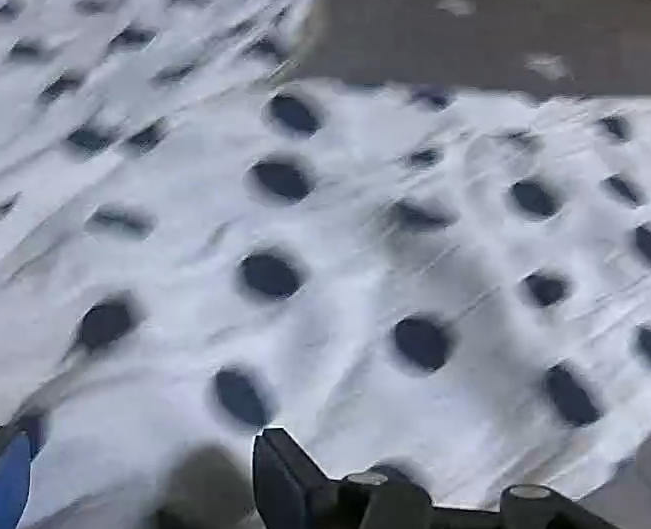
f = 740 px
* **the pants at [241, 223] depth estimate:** 10.2 inches.
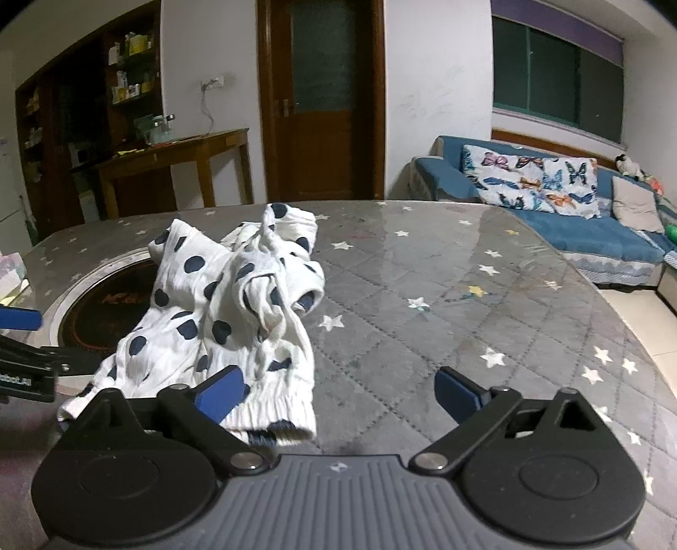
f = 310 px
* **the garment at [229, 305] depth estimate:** 9.5 inches.
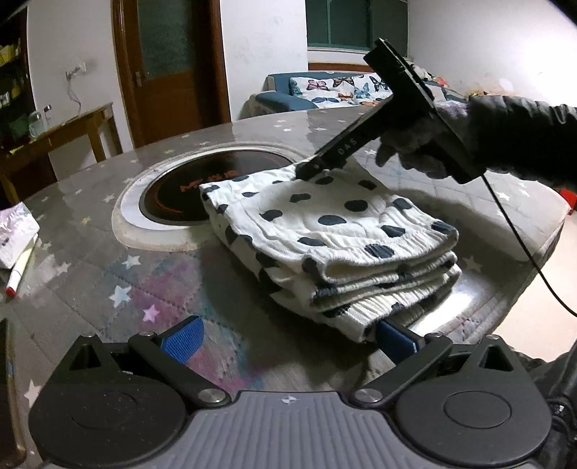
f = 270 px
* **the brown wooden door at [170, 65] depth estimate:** 68.8 inches.
